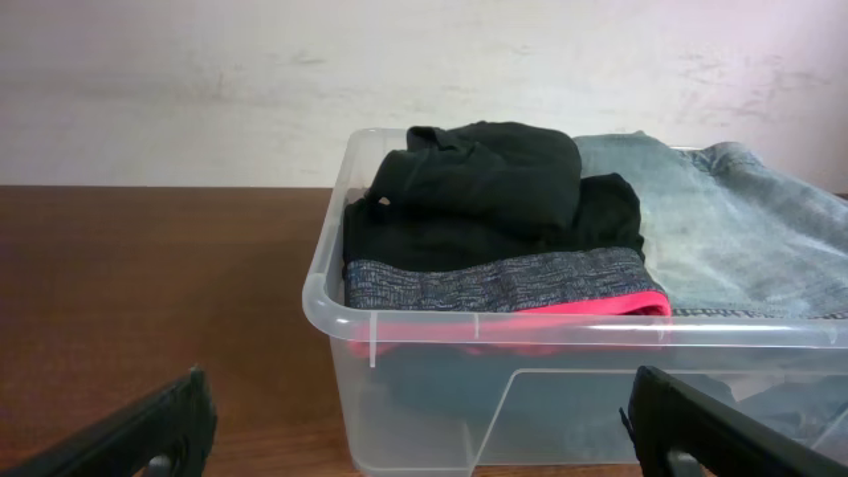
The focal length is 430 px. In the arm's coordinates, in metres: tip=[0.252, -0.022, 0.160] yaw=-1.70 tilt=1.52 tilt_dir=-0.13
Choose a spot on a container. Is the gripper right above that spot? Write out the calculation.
Container: pixel (472, 392)
Spot straight below the gripper: below the image
Gap right in the image ≈ 0.031 m
Gap up in the image ≈ 0.082 m
Image right, in the arm's axes = (cos(yaw), sin(yaw)) = (cos(-1.70), sin(-1.70)) = (-0.129, -0.992)
Image up, in the arm's axes = (-sin(yaw), cos(yaw)) = (0.992, -0.129)
Move = gap right * image right + gap up * image up = 0.031 * (-0.129, -0.992) + 0.082 * (0.992, -0.129) = (0.077, -0.041) m
Goal = tip + move = (0.252, -0.022) + (0.077, -0.041) = (0.329, -0.063) m
Length of the move = sqrt(0.077^2 + (-0.041)^2) = 0.087 m
Lined up (within 0.02 m)? 0.087 >= 0.02, so no
